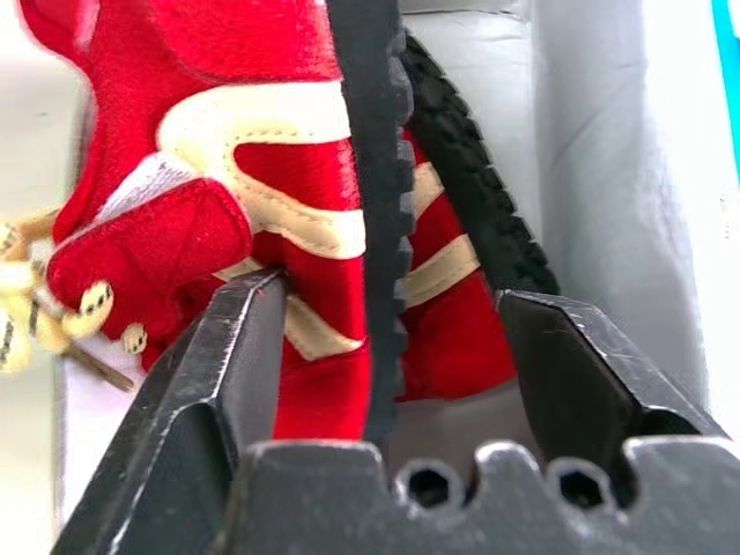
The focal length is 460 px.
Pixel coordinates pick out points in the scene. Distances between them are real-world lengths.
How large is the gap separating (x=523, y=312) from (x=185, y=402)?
0.06 meters

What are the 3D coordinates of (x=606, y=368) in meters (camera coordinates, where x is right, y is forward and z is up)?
(0.035, 0.066, -0.013)

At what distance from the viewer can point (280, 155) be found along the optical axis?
8.8 centimetres

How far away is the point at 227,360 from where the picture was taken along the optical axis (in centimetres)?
6.5

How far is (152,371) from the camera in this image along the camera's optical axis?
66 mm

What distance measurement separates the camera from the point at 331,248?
0.10 meters

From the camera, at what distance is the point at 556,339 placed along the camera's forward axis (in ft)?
0.26

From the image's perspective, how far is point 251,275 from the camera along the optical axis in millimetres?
94

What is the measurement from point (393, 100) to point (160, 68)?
0.04 m

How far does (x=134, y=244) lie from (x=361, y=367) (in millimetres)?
58

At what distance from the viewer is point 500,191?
0.512 ft

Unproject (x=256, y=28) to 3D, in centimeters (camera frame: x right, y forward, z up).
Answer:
(-1.9, 8.0, 4.3)

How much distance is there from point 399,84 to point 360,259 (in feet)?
0.12

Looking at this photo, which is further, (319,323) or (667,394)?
(319,323)

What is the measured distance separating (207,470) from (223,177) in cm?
5.4

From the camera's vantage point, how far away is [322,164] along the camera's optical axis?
0.09 meters

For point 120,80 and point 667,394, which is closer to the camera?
point 667,394

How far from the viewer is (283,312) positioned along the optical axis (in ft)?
0.33

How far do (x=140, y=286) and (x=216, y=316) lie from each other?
3.2 centimetres

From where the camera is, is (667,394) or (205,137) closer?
(667,394)

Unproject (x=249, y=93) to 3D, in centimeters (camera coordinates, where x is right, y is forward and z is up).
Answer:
(-2.1, 8.5, 3.4)
